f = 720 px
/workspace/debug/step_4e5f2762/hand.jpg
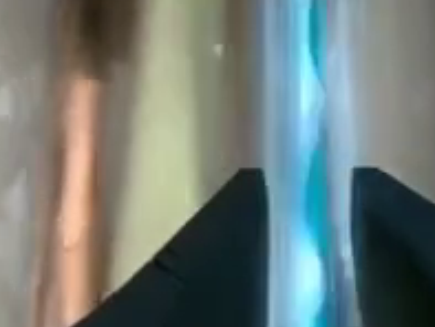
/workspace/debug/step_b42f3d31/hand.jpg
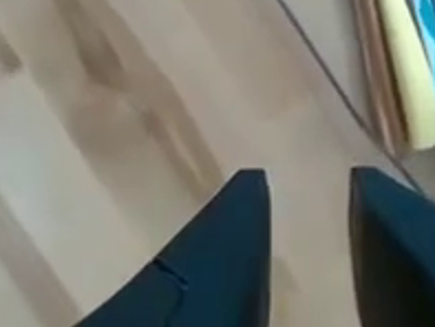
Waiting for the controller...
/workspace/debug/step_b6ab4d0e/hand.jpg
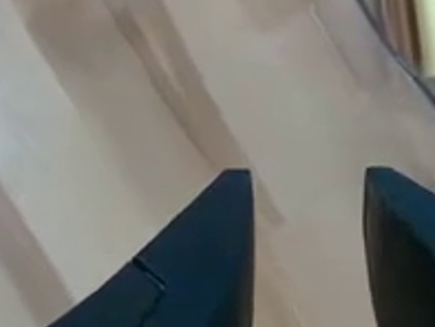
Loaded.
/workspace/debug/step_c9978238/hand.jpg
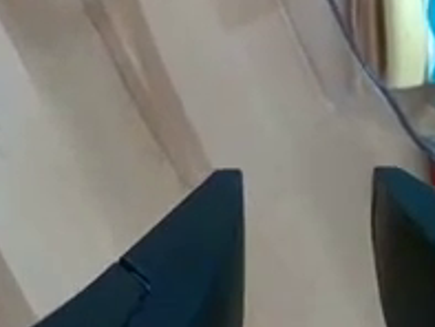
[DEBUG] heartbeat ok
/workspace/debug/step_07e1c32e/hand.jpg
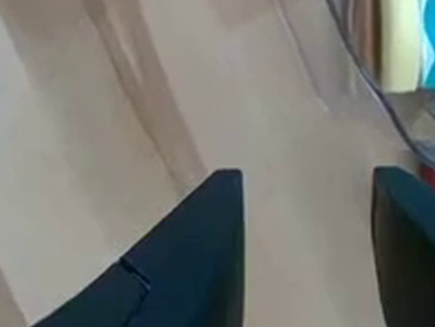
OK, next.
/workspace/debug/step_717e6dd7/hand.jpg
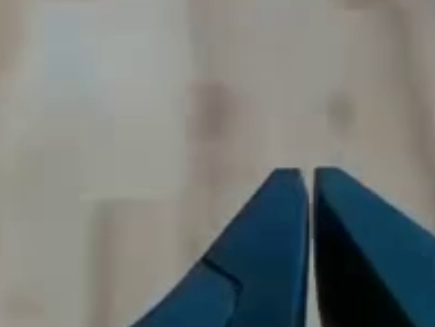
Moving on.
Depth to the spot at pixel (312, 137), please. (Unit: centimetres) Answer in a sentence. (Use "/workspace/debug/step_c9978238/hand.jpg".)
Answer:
It's about 34.8 centimeters away.
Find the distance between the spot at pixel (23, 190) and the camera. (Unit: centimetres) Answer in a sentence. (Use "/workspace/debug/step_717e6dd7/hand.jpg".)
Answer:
That's 35.6 centimeters.
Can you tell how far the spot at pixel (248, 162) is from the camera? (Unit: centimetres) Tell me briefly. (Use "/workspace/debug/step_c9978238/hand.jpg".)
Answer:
Around 34.4 centimeters.
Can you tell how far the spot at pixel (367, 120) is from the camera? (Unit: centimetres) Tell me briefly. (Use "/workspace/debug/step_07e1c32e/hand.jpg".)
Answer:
Depth: 35.4 centimeters.
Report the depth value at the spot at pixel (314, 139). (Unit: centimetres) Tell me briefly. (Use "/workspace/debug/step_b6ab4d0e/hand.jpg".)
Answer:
Somewhere near 34.4 centimeters.
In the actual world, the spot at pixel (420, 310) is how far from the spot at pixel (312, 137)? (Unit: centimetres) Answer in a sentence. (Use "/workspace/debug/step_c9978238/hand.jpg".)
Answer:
The distance is about 26.4 centimeters.
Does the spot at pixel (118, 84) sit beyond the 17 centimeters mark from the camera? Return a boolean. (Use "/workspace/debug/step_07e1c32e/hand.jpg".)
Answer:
true
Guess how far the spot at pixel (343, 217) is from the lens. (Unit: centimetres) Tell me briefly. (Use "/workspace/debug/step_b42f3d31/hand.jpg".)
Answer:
Somewhere near 39.5 centimeters.
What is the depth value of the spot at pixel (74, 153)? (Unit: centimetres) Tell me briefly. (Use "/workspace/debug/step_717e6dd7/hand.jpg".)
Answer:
About 36.5 centimeters.
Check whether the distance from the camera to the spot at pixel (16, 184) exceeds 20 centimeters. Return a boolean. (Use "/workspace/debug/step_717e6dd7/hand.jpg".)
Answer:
true
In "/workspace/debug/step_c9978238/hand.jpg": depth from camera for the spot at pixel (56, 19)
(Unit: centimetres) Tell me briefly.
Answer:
Approximately 31.9 centimeters.
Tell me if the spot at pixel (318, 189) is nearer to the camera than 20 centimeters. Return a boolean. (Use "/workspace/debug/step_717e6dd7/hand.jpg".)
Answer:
true
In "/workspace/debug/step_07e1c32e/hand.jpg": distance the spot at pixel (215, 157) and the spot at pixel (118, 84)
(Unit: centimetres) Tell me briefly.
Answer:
Close to 5.7 centimeters.
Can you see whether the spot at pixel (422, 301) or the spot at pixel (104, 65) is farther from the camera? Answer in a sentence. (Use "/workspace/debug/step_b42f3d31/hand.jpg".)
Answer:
The spot at pixel (104, 65) sits farther back.
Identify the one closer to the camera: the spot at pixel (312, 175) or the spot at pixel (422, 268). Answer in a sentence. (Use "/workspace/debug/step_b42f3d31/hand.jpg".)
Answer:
The spot at pixel (422, 268) is nearer the lens.
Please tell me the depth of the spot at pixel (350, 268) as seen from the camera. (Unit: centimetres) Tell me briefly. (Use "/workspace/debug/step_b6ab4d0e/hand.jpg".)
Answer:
35.2 centimeters from the camera.
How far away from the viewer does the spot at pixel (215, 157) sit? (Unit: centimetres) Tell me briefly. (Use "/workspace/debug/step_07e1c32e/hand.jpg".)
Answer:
Roughly 34.1 centimeters.
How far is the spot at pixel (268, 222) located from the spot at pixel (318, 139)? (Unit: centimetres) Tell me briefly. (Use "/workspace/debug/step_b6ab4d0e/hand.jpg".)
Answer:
Estimated: 4.6 centimeters.
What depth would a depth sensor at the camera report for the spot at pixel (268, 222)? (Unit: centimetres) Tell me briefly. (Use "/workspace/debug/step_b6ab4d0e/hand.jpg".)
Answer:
34.5 centimeters, roughly.
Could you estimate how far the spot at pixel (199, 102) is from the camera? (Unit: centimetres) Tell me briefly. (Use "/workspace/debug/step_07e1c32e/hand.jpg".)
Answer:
About 33.6 centimeters.
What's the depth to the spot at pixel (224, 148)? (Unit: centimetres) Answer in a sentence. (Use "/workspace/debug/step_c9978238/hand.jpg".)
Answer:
I'd say 34.1 centimeters.
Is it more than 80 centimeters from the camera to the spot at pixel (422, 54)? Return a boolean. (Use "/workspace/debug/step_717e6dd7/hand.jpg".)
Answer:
false
